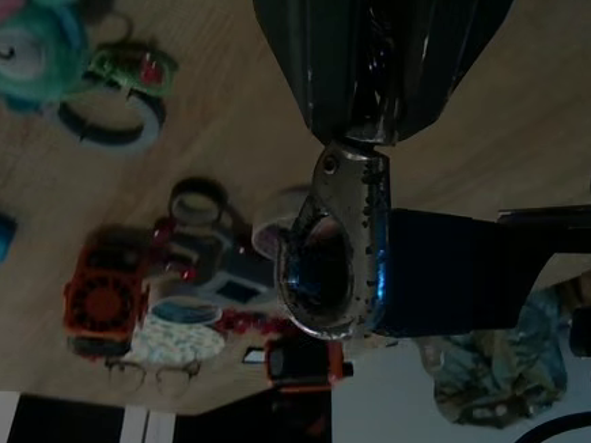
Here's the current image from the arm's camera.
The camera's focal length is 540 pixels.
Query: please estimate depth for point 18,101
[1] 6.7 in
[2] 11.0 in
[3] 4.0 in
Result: 2
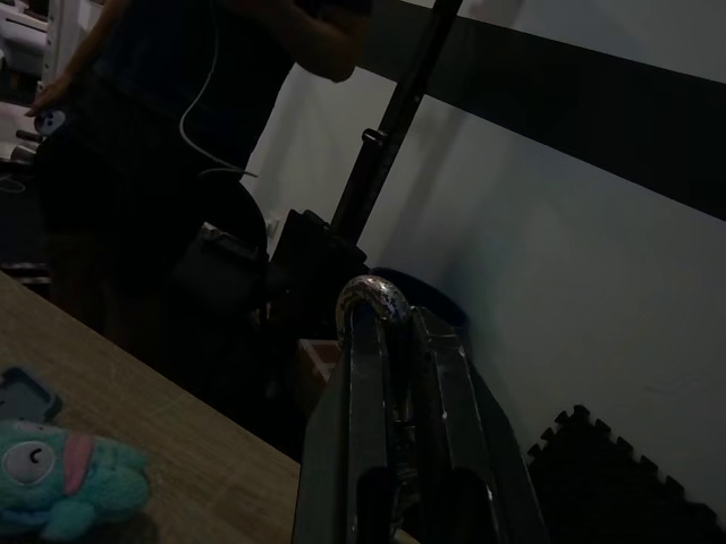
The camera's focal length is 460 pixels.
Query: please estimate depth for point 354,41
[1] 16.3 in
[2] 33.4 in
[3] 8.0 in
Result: 2
